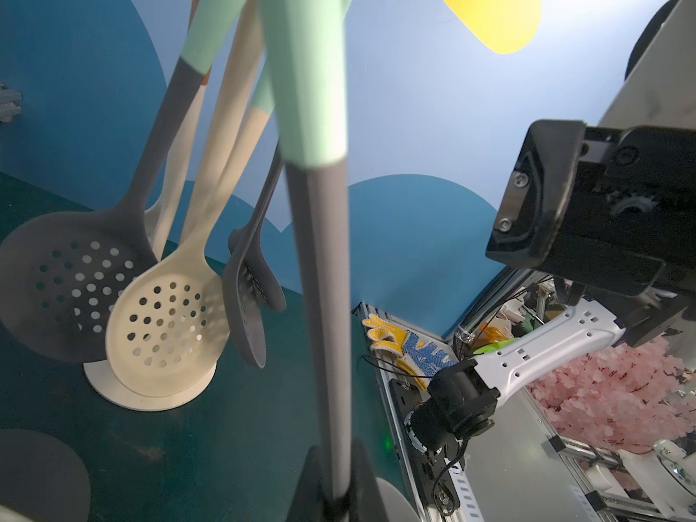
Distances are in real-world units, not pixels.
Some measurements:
- Please compute the straight-line distance between the point at (390, 354) and the point at (258, 490). Tell me briefly.
- Somewhere around 368 millimetres.
- Looking at this photo, what's the depth of the point at (413, 175)? Tell me briefly.
- Depth: 582 millimetres.
- Depth comparison between the point at (163, 279) and the point at (390, 354): which is farther? Tell me briefly.
- The point at (390, 354) is deeper.
- Quick one: depth of the point at (576, 315)? Tell me briefly.
- Looks like 436 millimetres.
- Which of these is closer to the viewer: the point at (258, 490) or the point at (145, 274)? Tell me briefly.
- It's the point at (145, 274).
